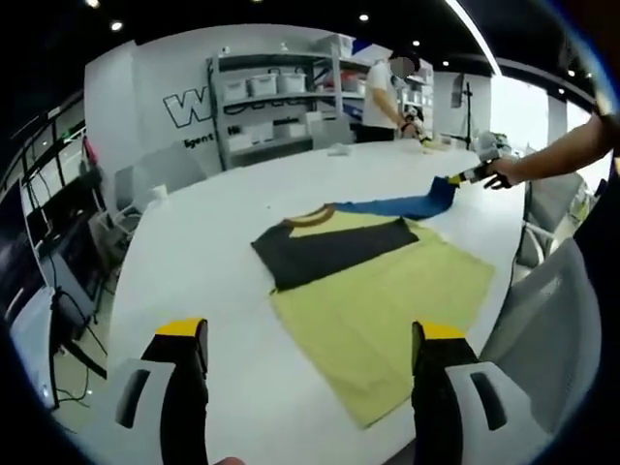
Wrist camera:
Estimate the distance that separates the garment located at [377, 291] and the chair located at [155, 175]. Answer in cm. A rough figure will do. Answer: 118
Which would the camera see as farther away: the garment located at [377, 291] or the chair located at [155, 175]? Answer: chair
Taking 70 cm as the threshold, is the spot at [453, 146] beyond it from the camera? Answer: Yes
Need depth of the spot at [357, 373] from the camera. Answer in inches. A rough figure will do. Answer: 8
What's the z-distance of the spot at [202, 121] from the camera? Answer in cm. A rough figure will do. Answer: 202
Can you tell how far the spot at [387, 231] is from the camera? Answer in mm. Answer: 430
